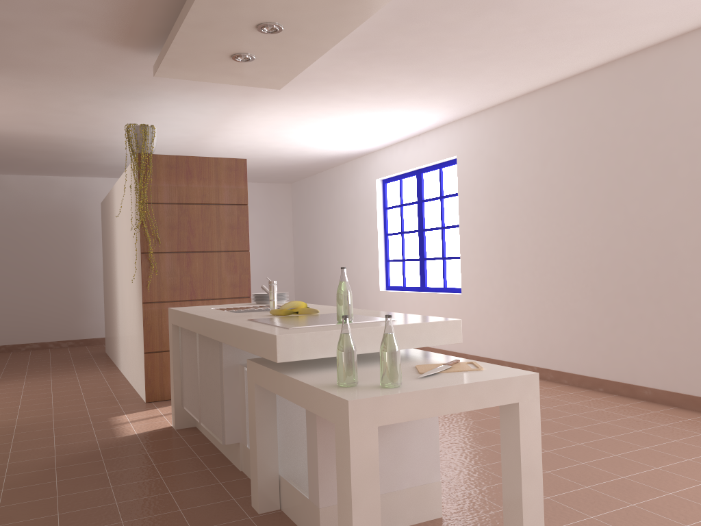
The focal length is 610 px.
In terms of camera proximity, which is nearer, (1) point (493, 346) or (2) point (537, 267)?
(2) point (537, 267)

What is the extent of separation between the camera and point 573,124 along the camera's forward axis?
4887mm

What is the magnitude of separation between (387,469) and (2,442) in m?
2.79

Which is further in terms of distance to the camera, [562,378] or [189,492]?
[562,378]

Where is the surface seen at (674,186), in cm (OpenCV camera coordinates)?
(220, -52, 412)

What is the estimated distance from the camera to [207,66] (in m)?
3.92

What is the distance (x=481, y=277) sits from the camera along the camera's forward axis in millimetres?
5974

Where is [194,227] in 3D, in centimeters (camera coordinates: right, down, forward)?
(-130, -29, 505)

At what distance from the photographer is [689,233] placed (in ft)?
13.2

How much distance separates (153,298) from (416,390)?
3.51m

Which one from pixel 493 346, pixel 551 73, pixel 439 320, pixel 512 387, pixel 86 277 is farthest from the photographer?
pixel 86 277

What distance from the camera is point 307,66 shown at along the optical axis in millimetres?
3994

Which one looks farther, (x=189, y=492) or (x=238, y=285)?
(x=238, y=285)

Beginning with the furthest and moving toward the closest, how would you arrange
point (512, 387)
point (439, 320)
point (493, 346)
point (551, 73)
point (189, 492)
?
point (493, 346) > point (551, 73) > point (189, 492) > point (439, 320) > point (512, 387)

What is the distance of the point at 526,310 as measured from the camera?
542 cm

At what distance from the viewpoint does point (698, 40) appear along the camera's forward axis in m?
3.94

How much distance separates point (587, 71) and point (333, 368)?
11.9 feet

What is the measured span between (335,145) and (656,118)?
3.89 m

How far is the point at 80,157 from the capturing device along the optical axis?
7494 millimetres

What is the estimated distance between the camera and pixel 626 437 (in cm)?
349

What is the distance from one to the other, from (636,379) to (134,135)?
167 inches

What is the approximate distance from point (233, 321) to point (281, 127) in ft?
12.6

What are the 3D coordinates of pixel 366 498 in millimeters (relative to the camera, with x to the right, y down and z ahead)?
(47, 695, 1790)
